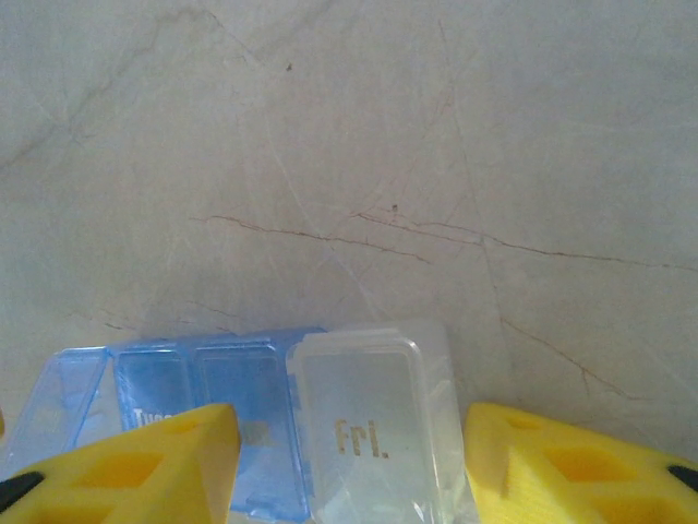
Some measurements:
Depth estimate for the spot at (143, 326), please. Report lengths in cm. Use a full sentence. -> The estimated depth of the spot at (143, 326) from the camera is 14cm.
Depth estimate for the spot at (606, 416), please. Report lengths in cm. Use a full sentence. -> The estimated depth of the spot at (606, 416) from the camera is 8cm.
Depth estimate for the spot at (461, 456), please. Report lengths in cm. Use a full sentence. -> The estimated depth of the spot at (461, 456) from the camera is 9cm.
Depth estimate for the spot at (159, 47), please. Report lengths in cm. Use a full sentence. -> The estimated depth of the spot at (159, 47) from the camera is 13cm.
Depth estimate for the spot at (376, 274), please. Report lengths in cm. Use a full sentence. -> The estimated depth of the spot at (376, 274) from the camera is 10cm.
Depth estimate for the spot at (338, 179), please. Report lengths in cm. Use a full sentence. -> The estimated depth of the spot at (338, 179) from the camera is 10cm.
